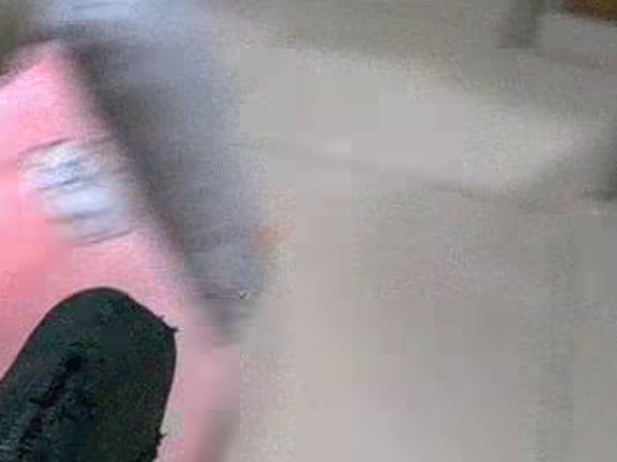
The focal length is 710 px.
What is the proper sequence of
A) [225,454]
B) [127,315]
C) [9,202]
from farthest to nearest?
1. [225,454]
2. [9,202]
3. [127,315]

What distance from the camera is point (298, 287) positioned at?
0.860 meters

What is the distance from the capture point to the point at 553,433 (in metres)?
0.721

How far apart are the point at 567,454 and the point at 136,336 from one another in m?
0.719

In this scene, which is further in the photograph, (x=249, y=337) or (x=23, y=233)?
(x=249, y=337)

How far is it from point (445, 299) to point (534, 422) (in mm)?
184

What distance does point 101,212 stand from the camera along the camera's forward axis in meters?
0.540

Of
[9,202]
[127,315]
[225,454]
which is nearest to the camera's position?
[127,315]

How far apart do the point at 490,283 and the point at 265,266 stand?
0.921ft

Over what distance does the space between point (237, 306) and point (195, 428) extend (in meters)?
0.200

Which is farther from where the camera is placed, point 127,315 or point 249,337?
point 249,337

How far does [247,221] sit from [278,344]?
147 mm

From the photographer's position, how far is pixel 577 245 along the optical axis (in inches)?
35.92

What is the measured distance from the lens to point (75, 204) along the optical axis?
51.4 centimetres

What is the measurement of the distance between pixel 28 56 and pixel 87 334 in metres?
0.522

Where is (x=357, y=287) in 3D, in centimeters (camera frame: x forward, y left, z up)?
(86.1, -5.9, -7.0)

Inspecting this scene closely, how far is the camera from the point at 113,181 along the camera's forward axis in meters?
0.575

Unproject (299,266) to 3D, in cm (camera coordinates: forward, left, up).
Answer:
(88.4, 1.0, -4.5)

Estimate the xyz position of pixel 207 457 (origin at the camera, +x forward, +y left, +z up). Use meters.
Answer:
(0.680, 0.097, -0.219)

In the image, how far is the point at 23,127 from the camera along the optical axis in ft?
1.642

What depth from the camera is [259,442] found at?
2.332ft

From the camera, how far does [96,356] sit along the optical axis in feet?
0.253

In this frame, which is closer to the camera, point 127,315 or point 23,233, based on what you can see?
point 127,315
